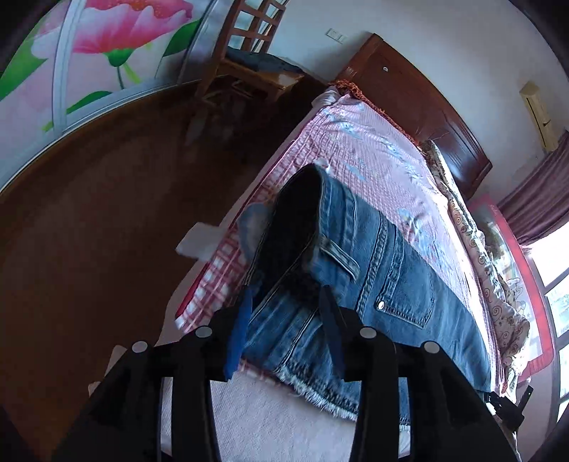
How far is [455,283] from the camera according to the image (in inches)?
17.83

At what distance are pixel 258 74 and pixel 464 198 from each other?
2.265 meters

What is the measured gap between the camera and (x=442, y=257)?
1.571ft

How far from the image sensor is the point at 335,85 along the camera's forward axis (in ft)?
3.703

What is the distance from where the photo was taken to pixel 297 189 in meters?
0.199

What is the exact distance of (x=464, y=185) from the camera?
1.626 m

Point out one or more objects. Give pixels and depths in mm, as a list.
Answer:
- jeans (384,270): 196 mm

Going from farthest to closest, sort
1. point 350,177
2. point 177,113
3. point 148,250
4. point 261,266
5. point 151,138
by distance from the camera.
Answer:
point 177,113 → point 151,138 → point 148,250 → point 350,177 → point 261,266

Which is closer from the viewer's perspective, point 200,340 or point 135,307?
point 200,340

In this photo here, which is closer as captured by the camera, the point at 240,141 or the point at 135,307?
the point at 135,307

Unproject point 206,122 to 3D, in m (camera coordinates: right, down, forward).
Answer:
(-0.453, -0.680, 1.092)

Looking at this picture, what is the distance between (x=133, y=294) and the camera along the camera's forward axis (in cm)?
52.3

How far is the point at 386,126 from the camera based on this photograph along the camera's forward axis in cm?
109.0

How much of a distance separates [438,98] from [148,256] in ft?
7.463

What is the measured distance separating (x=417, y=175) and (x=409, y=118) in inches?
38.55

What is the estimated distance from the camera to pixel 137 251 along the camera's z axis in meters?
0.593

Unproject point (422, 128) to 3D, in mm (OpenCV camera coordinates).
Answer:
(1202, -963, 1446)

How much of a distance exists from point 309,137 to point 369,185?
0.507 feet
